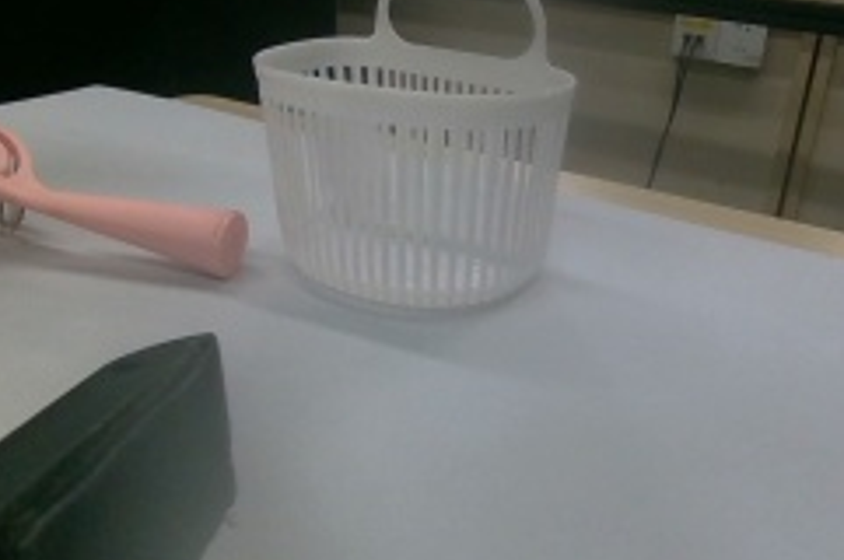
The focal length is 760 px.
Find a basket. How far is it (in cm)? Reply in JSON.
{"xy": [414, 127], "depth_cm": 28.8}
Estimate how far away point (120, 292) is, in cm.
32.9
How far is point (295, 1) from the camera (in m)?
1.350
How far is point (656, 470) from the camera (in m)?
0.246
